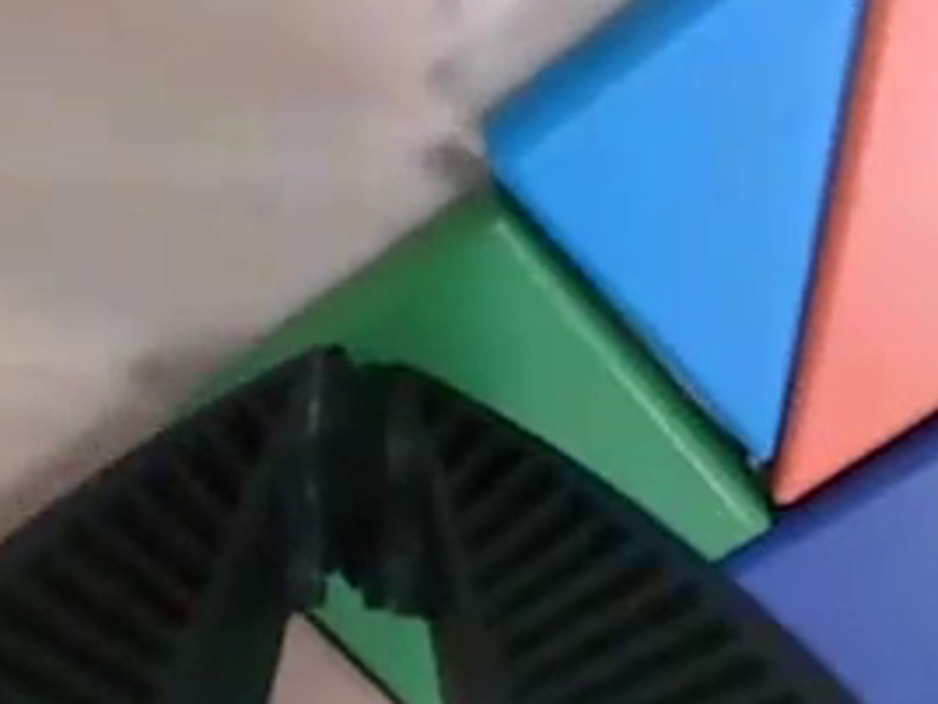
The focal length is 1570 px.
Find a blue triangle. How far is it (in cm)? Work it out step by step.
Position in the image: (673, 148)
Endpoints: (514, 94), (830, 157)
Size in the image = sqrt((830 - 514)**2 + (157 - 94)**2) = 322 px
Real size ~ 2.3 cm
Distance from the camera = focal length * real size / size in the image = 1570 * 2.3 / 322 = 11.2 cm
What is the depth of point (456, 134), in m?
0.121
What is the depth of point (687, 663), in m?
0.093
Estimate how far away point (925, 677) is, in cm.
13.2
